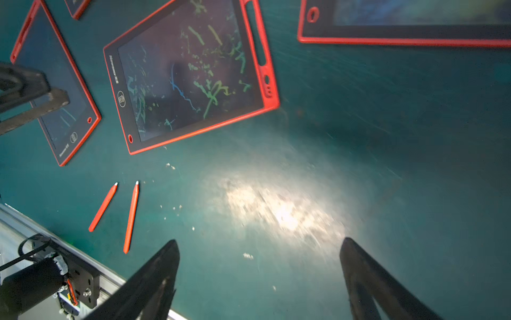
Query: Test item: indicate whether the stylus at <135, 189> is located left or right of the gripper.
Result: left
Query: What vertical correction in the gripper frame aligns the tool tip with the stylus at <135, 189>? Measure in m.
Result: 0.07 m down
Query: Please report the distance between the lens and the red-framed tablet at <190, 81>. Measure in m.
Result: 0.21 m
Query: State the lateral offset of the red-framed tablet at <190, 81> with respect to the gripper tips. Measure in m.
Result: 0.08 m to the left
